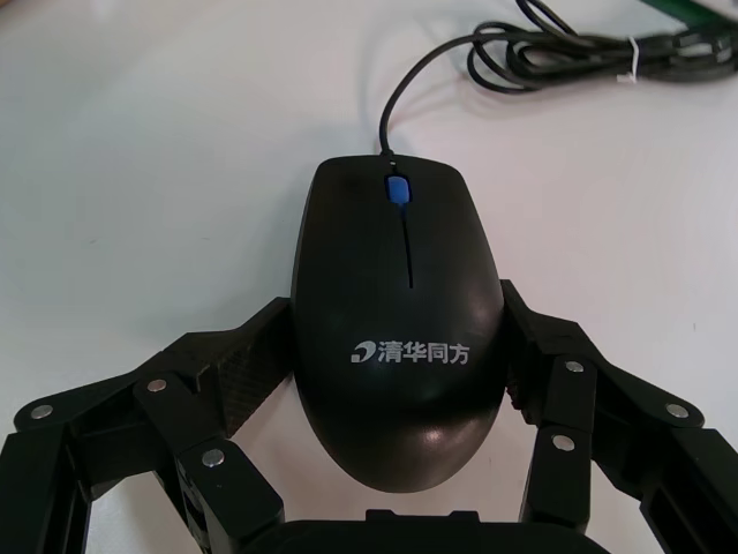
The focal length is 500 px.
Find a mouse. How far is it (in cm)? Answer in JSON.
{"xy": [396, 279], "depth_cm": 12.6}
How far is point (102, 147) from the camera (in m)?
0.168
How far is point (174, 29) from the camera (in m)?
0.198
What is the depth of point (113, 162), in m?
0.166
